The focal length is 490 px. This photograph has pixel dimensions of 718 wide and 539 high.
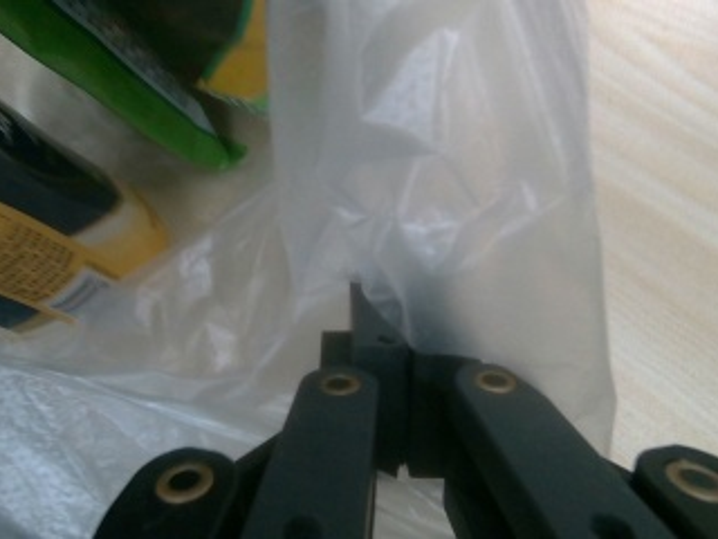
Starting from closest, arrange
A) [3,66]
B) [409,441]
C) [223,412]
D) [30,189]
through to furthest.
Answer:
1. [409,441]
2. [30,189]
3. [223,412]
4. [3,66]

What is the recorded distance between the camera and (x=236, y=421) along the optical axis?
165 mm

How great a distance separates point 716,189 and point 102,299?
22.0 cm

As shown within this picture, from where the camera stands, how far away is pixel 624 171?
174mm

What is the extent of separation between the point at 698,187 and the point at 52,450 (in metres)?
0.243

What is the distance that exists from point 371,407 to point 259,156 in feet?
0.473

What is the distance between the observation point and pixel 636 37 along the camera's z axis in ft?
0.623

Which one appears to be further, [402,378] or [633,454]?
[633,454]

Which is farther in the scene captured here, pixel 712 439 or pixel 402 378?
pixel 712 439

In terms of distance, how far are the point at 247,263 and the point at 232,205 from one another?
24 millimetres

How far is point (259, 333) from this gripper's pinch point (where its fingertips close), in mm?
74

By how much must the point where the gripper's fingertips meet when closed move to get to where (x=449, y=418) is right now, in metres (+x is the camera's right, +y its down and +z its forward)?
(0.009, 0.017, -0.036)

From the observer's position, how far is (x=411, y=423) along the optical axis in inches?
3.17

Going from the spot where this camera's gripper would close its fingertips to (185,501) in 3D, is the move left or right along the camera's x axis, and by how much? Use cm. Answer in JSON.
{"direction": "left", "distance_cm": 2.4}

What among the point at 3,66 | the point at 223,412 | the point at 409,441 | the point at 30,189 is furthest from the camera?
the point at 3,66

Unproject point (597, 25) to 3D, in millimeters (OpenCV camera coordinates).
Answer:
(93, -95, 193)

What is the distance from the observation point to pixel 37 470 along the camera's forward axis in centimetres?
16.5

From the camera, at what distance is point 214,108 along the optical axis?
197mm

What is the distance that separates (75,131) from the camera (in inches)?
7.89

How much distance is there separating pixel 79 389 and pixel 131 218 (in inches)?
2.60

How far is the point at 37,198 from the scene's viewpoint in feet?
0.454

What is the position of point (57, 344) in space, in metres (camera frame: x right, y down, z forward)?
(-0.114, 0.028, 0.180)

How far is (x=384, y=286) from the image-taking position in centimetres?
9.5

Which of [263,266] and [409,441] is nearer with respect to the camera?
[409,441]

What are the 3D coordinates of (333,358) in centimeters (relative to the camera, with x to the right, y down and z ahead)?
(-0.5, 1.6, 8.6)

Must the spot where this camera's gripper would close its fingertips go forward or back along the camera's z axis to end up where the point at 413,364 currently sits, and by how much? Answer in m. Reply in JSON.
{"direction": "back", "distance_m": 0.031}

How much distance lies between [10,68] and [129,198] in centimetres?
10.5
